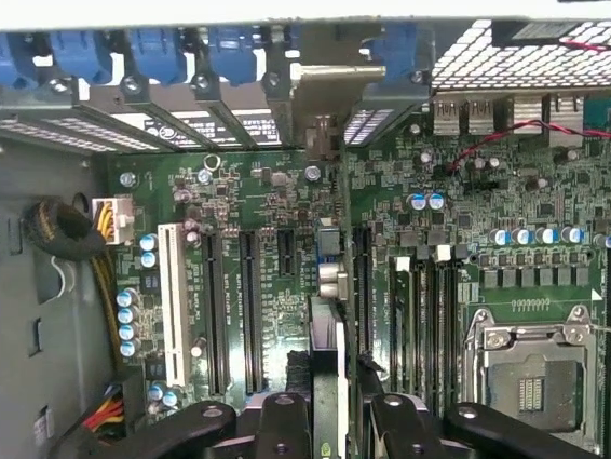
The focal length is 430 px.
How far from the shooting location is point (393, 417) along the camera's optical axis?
0.097 meters

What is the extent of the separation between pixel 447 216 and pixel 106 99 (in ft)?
0.577

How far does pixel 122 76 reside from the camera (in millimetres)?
120

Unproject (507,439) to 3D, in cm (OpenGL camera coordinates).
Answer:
(4.3, -4.4, -8.8)

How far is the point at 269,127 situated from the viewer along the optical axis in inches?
6.93

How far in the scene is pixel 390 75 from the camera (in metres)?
0.117

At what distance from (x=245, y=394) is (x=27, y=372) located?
0.108 m

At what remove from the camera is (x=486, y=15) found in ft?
0.266

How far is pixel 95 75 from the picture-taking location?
0.378ft

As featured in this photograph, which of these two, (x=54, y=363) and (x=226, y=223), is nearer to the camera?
(x=54, y=363)

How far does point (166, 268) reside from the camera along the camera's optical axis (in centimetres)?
22.3

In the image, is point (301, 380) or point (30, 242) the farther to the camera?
point (30, 242)

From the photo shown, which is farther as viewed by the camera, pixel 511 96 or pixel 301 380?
pixel 511 96

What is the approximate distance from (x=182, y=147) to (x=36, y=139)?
0.067 meters

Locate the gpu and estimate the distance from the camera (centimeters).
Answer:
[327,382], 12.8 centimeters

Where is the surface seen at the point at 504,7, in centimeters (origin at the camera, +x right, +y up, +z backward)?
(3.8, 4.3, -8.1)

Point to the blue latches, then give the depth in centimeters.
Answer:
[230,53], 11.0 centimeters

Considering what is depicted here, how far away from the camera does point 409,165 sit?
23.1 centimetres
